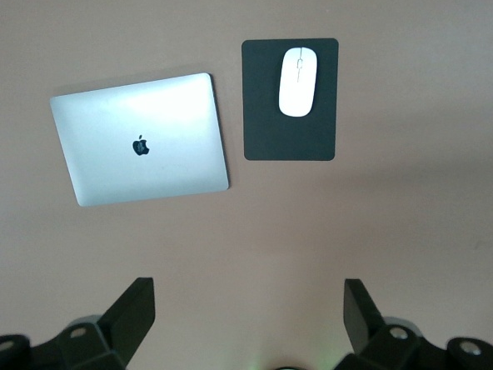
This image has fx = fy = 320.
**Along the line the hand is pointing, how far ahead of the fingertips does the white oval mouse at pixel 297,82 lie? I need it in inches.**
That'd be 15.5 in.

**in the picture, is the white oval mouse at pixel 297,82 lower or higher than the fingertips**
In the picture, the white oval mouse at pixel 297,82 appears higher than the fingertips.

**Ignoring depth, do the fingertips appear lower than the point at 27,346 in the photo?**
No.

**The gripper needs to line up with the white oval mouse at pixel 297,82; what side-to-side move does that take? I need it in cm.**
For the white oval mouse at pixel 297,82: 5.7 cm to the right.

